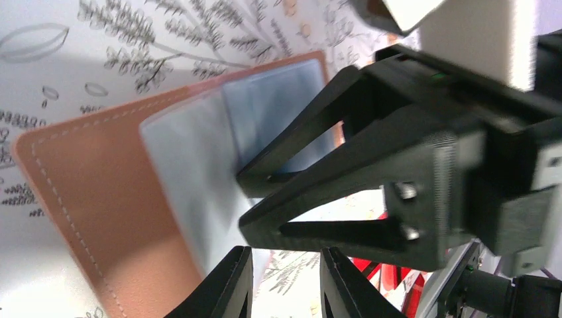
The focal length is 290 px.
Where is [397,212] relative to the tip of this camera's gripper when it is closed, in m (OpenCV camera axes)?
(0.041, -0.014, 0.010)

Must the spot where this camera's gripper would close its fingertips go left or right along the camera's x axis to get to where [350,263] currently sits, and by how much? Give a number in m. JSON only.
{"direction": "right", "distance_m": 0.017}

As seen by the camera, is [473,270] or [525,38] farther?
[473,270]

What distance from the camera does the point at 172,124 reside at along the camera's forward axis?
0.118 metres

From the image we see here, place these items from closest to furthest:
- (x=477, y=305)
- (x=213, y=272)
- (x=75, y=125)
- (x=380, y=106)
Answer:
(x=213, y=272), (x=75, y=125), (x=380, y=106), (x=477, y=305)

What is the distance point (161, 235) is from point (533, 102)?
0.438 feet

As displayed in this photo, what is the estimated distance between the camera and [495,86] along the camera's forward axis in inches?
3.53

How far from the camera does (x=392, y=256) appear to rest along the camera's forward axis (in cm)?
11.4

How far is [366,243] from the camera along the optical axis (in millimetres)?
115

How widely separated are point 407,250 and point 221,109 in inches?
3.95

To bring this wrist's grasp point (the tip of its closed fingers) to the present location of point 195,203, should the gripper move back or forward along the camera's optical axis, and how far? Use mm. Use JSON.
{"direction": "forward", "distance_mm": 34}

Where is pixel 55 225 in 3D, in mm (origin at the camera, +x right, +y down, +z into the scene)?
(-76, 23, 95)

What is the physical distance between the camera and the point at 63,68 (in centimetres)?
9.5

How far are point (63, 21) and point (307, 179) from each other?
9.8cm

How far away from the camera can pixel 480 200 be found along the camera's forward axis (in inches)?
3.55

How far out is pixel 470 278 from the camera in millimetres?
459

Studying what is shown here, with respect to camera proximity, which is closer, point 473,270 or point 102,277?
point 102,277

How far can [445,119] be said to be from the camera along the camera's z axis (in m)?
0.083

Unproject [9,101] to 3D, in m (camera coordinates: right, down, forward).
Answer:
(-0.084, -0.018, 0.087)

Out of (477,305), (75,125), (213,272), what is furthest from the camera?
(477,305)

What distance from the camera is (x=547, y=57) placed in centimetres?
10.1

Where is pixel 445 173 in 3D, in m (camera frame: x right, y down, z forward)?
(0.049, 0.005, 0.086)

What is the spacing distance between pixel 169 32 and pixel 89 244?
0.087 m

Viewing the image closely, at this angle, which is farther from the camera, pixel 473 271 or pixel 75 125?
pixel 473 271

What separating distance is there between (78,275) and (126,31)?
92 mm

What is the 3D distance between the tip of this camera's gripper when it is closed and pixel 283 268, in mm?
94
